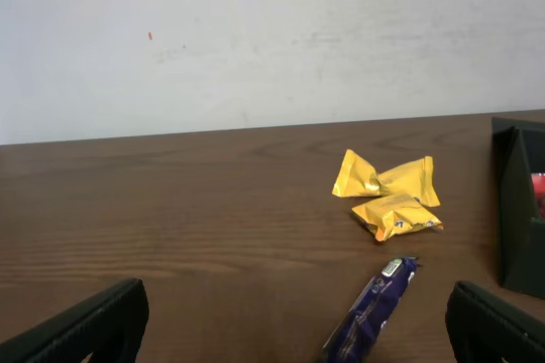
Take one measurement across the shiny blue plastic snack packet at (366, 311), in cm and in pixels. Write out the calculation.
Real span ≈ 2.6 cm
Endpoints: (355, 303), (385, 324)
Span in pixels = √((385 − 355)² + (324 − 303)²) = 37 px
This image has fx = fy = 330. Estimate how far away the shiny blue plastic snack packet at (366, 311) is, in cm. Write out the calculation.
Distance = focal length × real span / span in pixels = 330 × 2.6 / 37 = 23.2 cm
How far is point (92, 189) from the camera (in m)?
0.45
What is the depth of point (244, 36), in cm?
53.0
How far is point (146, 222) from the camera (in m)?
0.38
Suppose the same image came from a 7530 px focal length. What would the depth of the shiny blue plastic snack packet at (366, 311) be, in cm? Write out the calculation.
Distance = focal length × real span / span in pixels = 7530 × 2.6 / 37 = 529.1 cm
